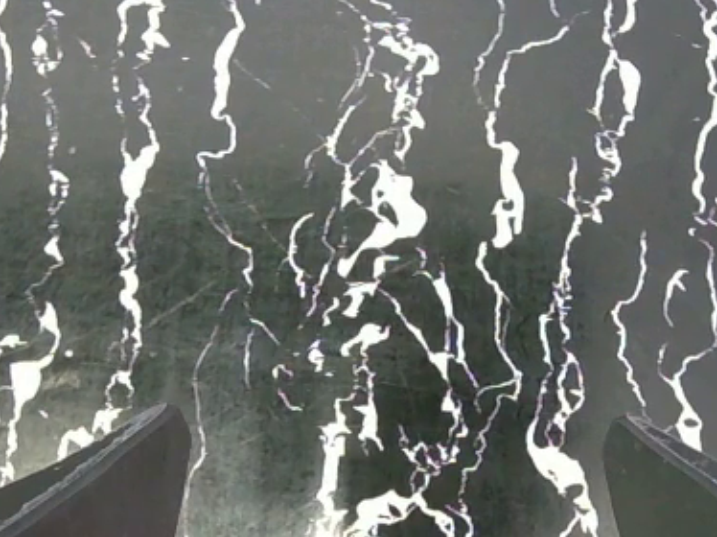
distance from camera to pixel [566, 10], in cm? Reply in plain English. In camera coordinates, pixel [566, 10] has a depth of 38.2 centimetres.
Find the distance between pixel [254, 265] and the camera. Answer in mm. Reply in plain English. The z-distance from the camera to pixel [254, 265] is 356 millimetres.
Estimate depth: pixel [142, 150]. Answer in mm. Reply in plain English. Looking through the camera, pixel [142, 150] is about 373 millimetres away.
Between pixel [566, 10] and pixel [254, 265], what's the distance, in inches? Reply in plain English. The Euclidean distance from pixel [566, 10] to pixel [254, 265] measures 7.9 inches.
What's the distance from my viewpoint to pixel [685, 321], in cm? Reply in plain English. Looking through the camera, pixel [685, 321] is about 33.9 centimetres away.
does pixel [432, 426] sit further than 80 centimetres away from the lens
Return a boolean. false
